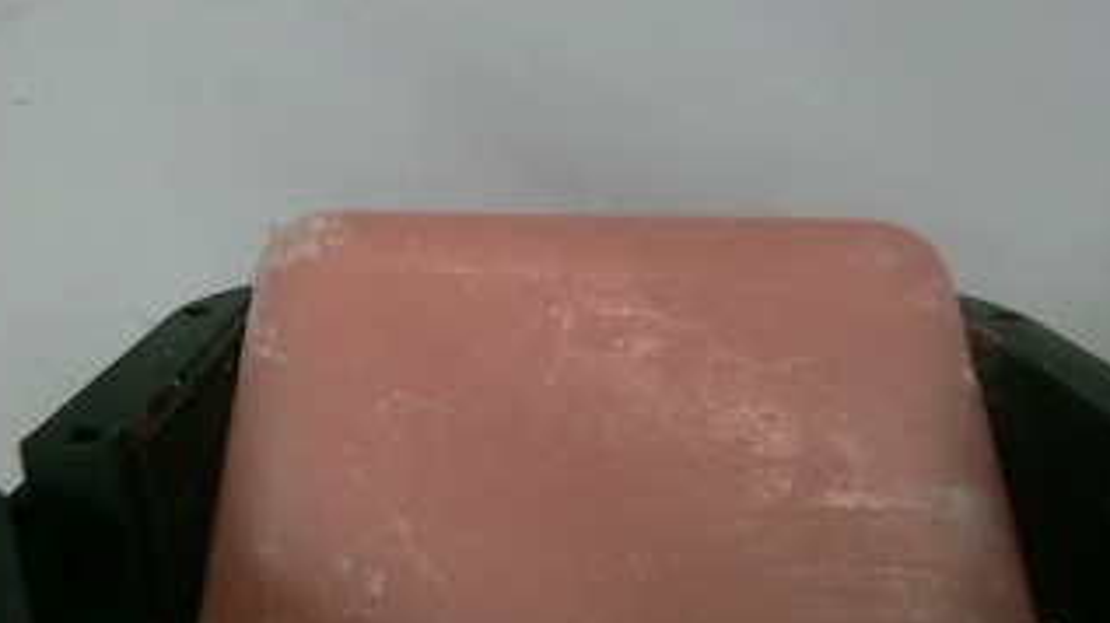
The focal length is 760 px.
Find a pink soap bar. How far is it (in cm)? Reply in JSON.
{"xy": [614, 491], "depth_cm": 6.7}
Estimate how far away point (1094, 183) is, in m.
0.119
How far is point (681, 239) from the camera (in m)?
0.079
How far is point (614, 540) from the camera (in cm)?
6.5
